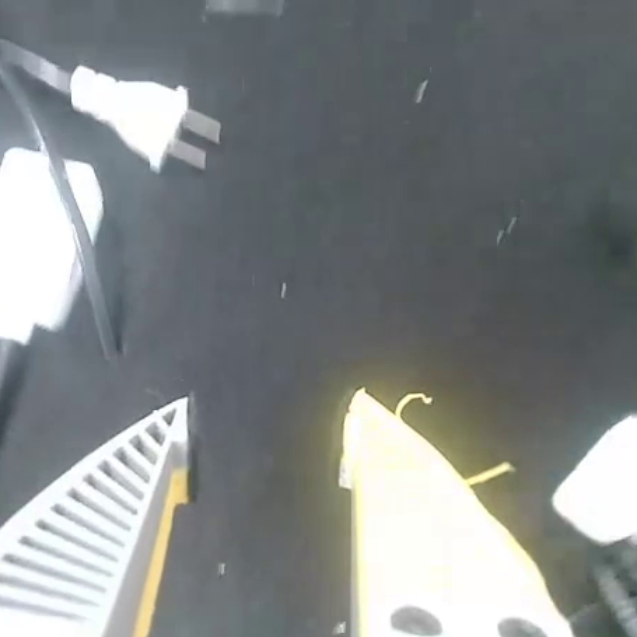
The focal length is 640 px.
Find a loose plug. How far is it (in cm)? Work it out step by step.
Position in the image: (132, 114)
Opposite edges: (97, 72), (205, 158)
Size in the image = √((205 - 97)² + (158 - 72)²) = 138 px
Physical size ≈ 5.0 cm
Distance = focal length × physical size / size in the image = 640 × 5.0 / 138 = 23.2 cm
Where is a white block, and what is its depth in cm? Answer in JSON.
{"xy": [37, 247], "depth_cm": 19.3}
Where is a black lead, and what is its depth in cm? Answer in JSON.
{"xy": [86, 266], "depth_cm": 19.5}
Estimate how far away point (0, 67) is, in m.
0.210
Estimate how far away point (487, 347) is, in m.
0.222
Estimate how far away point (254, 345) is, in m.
0.214
